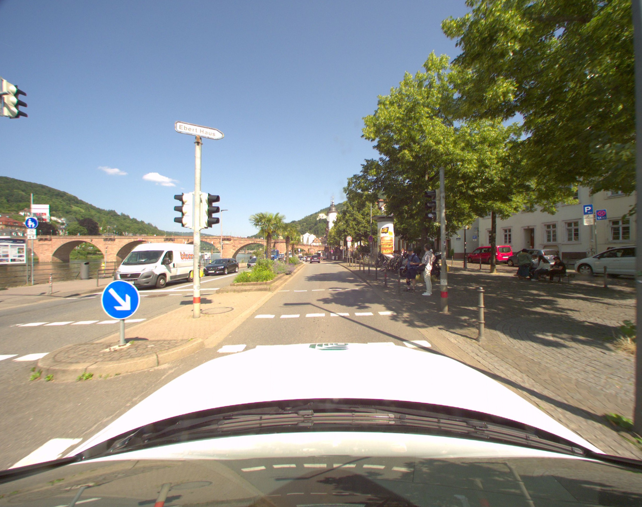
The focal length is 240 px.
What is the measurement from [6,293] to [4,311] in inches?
184

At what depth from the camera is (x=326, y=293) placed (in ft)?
29.1

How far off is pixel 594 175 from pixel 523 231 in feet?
90.4

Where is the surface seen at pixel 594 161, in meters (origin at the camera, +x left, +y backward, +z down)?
(-3.53, -3.16, -1.18)

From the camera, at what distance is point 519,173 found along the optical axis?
5363mm

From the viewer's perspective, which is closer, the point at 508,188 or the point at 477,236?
the point at 508,188

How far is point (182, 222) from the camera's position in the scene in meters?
5.86

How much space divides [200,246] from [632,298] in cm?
697

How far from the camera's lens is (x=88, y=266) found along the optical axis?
15.6m

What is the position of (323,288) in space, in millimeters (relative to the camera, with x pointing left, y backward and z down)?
(91, -10434, 1543)

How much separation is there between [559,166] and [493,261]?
12.1m

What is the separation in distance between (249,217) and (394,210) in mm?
8812

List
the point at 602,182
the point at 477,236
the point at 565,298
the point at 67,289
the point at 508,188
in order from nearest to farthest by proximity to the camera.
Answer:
the point at 602,182
the point at 565,298
the point at 508,188
the point at 67,289
the point at 477,236

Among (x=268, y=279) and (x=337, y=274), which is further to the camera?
(x=337, y=274)

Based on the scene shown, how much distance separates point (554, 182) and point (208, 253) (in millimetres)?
36508

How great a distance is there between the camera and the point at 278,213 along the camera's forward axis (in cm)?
1538

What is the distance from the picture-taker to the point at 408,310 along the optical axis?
615 cm

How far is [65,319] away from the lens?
631cm

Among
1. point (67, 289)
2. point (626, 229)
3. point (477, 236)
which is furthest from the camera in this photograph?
point (477, 236)

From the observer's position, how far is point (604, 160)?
10.0 ft

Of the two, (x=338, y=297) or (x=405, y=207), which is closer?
(x=338, y=297)

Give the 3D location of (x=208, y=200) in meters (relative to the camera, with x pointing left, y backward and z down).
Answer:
(2.93, -6.01, -1.27)

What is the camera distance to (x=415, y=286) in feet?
32.1
